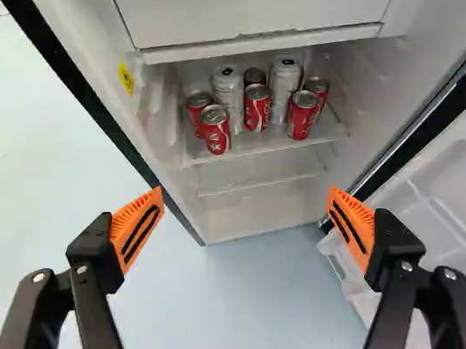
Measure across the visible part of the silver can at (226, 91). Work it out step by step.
Physical span ≈ 14.2 cm
Endpoints: (224, 64), (231, 132)
Span in the image = √((231 − 224)² + (132 − 64)²) = 68 px
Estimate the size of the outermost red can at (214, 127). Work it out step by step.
Physical span ≈ 10.5 cm
Endpoints: (213, 104), (217, 154)
Span in the image = √((217 − 213)² + (154 − 104)²) = 50 px
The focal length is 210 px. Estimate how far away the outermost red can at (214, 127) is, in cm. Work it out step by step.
Depth = focal length × physical span ÷ span in the image = 210 × 10.5 ÷ 50 = 44.1 cm
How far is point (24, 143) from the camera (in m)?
0.999
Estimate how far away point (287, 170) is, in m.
0.626
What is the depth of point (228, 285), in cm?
64.4
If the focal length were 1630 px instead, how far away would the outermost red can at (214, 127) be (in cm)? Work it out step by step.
Depth = focal length × physical span ÷ span in the image = 1630 × 10.5 ÷ 50 = 342.3 cm
